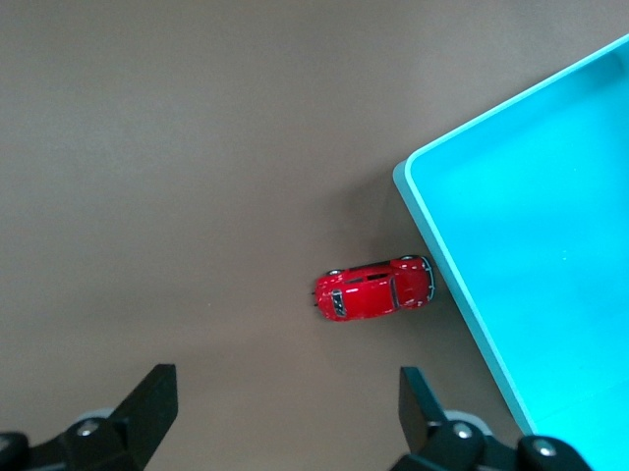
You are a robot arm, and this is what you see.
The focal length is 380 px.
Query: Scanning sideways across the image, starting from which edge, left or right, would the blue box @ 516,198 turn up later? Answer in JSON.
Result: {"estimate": "left"}
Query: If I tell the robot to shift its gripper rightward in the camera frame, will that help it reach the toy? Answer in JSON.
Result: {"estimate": "yes"}
